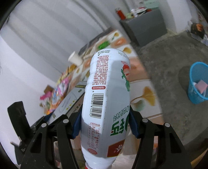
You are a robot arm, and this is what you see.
Question: Note to self: check how much farther the point at 76,66 is from the camera than the point at 106,105. Answer in centimetres. No need to be exact.
Answer: 45 centimetres

Question: distance camera the white strawberry-drink bottle at 106,98
Answer in centimetres. No need to be exact.
Answer: 8 centimetres

Question: The point at 132,40 further away than the point at 73,64? True or false?
Answer: True

Question: The white strawberry-drink bottle at 106,98 and the point at 132,40: distance (centimetres)? No need to be exact.
Answer: 121 centimetres

